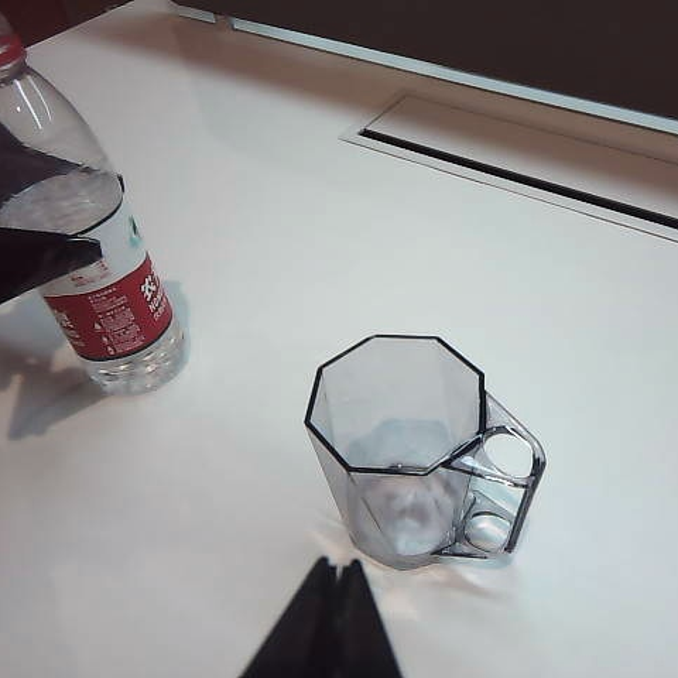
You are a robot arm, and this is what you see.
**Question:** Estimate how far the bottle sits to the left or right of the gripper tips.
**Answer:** 6.6in to the left.

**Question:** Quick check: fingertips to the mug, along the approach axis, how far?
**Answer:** 8.0in.

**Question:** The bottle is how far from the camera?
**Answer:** 12.3in.

